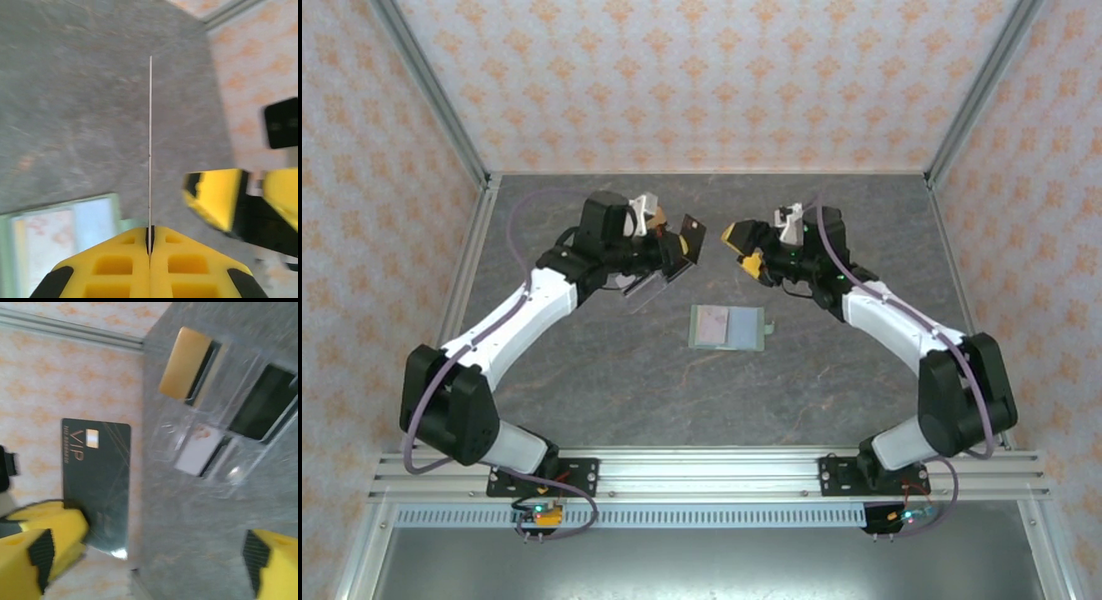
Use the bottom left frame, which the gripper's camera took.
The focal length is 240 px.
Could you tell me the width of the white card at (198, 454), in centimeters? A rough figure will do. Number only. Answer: 4
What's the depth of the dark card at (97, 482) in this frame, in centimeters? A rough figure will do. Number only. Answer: 15
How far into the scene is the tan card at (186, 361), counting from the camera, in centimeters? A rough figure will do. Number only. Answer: 29
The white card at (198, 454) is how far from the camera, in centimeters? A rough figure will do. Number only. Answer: 34
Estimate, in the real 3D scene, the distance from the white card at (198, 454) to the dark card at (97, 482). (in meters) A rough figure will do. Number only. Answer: 0.22
